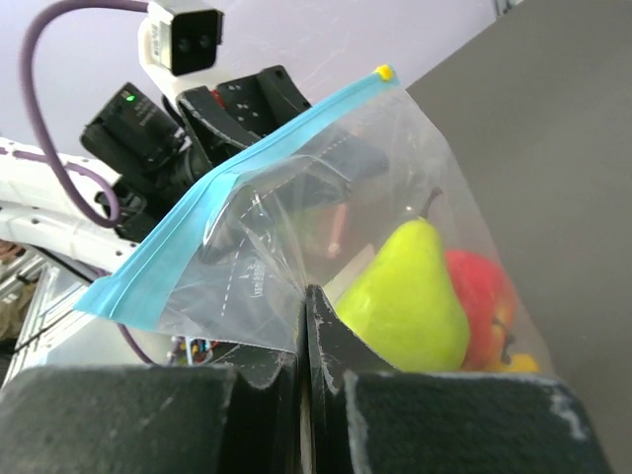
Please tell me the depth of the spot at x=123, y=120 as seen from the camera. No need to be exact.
About 29 cm from the camera.
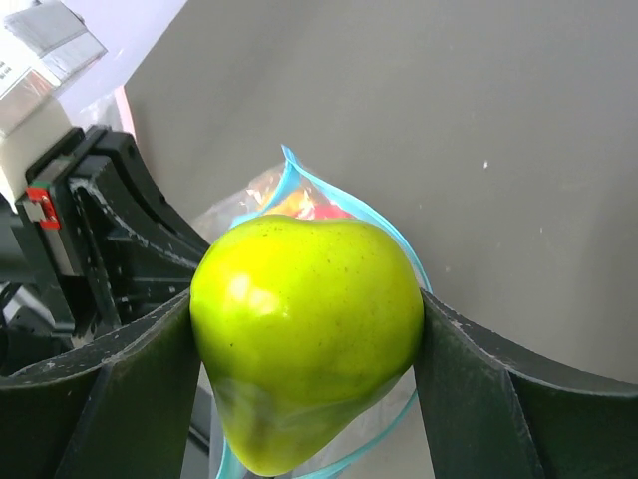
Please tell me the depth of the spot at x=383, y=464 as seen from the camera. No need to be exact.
About 29 cm from the camera.
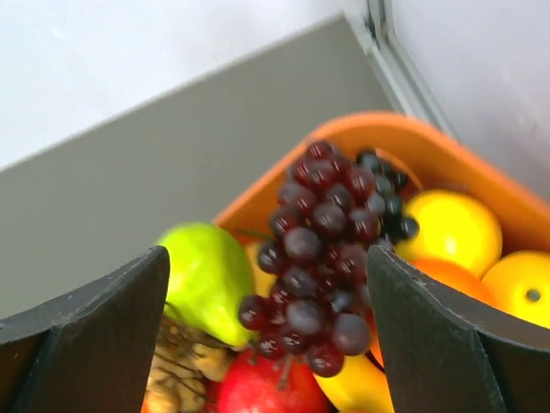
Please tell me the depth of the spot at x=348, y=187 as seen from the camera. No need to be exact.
About 25 cm from the camera.
